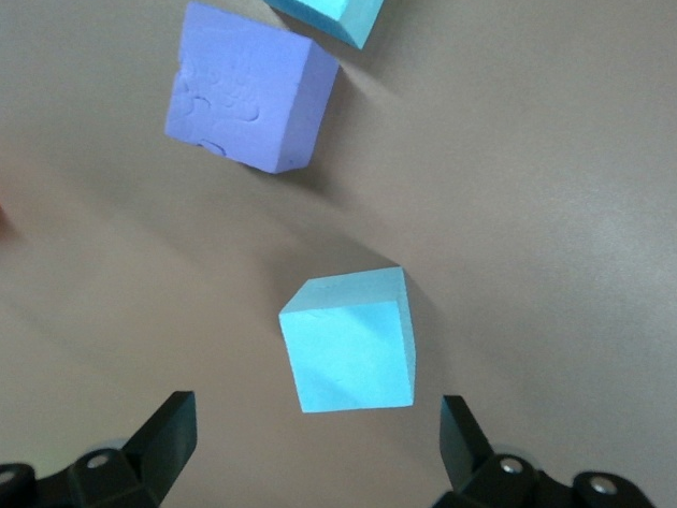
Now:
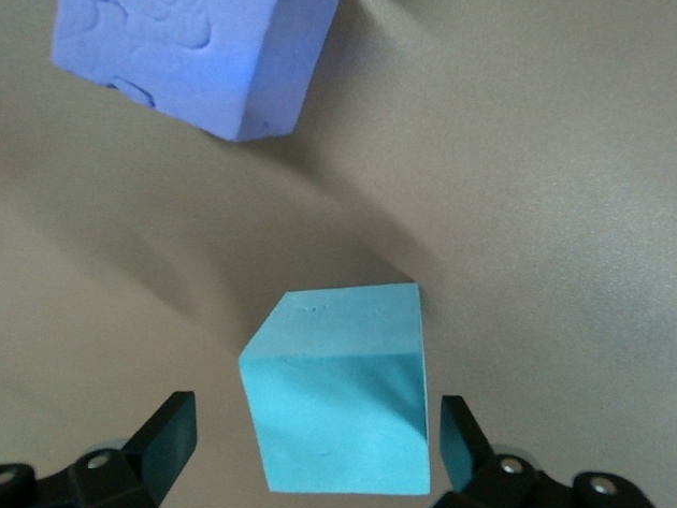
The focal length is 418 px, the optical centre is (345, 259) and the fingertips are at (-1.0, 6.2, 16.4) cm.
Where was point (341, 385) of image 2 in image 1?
[348, 329]
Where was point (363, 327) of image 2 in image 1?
[362, 291]
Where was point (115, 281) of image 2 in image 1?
[185, 278]
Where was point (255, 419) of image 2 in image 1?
[291, 357]
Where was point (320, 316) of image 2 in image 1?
[332, 289]
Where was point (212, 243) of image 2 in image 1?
[254, 246]
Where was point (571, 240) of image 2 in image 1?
[508, 228]
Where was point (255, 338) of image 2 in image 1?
[289, 303]
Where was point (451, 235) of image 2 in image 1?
[423, 230]
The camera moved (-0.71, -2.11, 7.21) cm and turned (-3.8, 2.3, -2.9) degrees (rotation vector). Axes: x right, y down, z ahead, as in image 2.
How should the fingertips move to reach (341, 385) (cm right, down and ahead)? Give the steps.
Same point in image 1: (348, 329)
Lens distortion: small
Corrected for the turn = (348, 329) rotated by (3.8, -2.3, 2.9) degrees = (328, 300)
Shift in y = 300 − 385 = -85 px
Pixels from centre = 300 − 259 = 41 px
Depth = (focal length × move down − pixels from centre × move ahead) / shift = (418 × (-2.11) − 41 × 7.21) / (-85) = (-881.98 − 295.61) / (-85) = -1177.59 / (-85) = 13.9 cm
Right of the camera = (x − centre x) × depth / focal length = (341 − 345) × 13.9 / 418 = -0.1 cm
Down from the camera = (y − centre y) × depth / focal length = (385 − 259) × 13.9 / 418 = 4.2 cm
Offset = (right, down, depth) − fingertips = (-0.1, 4.2, 13.9) − (-1.0, 6.2, 16.4) = (0.9, -2.0, -2.5) cm
Between the fingers? no
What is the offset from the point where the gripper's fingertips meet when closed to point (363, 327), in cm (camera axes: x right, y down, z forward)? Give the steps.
Same point in image 1: (362, 291)
Lens distortion: small
Corrected for the turn = (362, 291) rotated by (3.8, -2.3, 2.9) degrees = (344, 264)
Shift in y = 264 − 327 = -63 px
Pixels from centre = 264 − 259 = 5 px
Depth = (focal length × move down − pixels from centre × move ahead) / shift = (418 × (-2.11) − 5 × 7.21) / (-63) = (-881.98 − 36.05) / (-63) = -918.03 / (-63) = 14.6 cm
Right of the camera = (x − centre x) × depth / focal length = (363 − 345) × 14.6 / 418 = 0.6 cm
Down from the camera = (y − centre y) × depth / focal length = (327 − 259) × 14.6 / 418 = 2.4 cm
Offset = (right, down, depth) − fingertips = (0.6, 2.4, 14.6) − (-1.0, 6.2, 16.4) = (1.6, -3.8, -1.8) cm
Between the fingers? no
